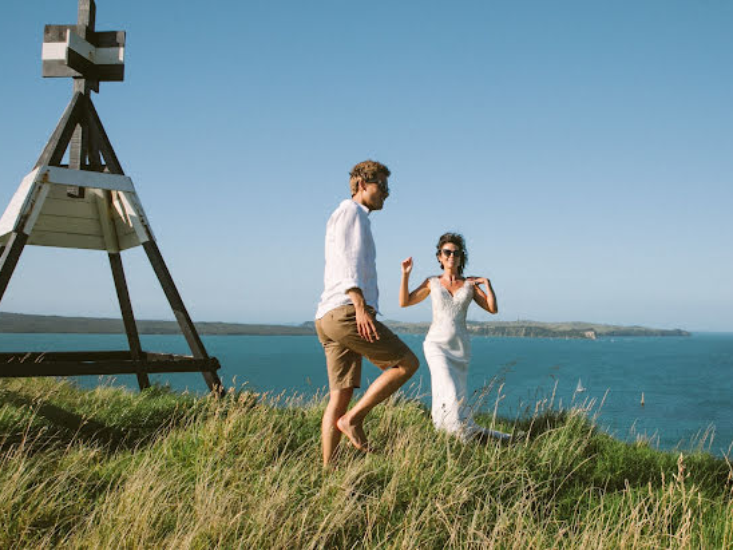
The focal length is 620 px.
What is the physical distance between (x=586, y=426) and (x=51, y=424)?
535 cm

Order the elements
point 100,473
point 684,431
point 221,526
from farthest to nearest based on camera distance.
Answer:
point 684,431 → point 100,473 → point 221,526

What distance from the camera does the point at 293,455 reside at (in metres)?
4.95

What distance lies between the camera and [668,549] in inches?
133

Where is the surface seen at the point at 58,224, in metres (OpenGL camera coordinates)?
(-3.53, 0.58, -7.27)

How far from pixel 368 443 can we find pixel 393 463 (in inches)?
21.3

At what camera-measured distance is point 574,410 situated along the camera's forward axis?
6.83 m

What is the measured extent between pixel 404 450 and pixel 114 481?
2.08 m

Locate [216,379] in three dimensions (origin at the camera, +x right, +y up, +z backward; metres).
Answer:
(-1.55, -1.08, -6.50)

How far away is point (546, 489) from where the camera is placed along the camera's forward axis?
4.37 meters

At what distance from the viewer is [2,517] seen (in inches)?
141

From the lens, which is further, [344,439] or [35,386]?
[35,386]

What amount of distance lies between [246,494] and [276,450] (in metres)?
1.02

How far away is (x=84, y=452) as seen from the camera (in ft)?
16.2

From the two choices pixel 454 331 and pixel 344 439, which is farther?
pixel 454 331

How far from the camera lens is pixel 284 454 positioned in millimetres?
4627

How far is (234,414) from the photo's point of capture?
5.23 meters

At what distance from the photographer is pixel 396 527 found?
11.5 ft

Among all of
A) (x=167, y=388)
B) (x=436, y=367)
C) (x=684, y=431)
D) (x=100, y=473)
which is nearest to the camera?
(x=100, y=473)

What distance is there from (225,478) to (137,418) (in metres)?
2.76

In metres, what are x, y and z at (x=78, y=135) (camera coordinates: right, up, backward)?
(-3.04, 1.47, -6.68)

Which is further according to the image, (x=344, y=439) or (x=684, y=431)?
(x=684, y=431)

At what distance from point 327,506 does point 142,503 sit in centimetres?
107
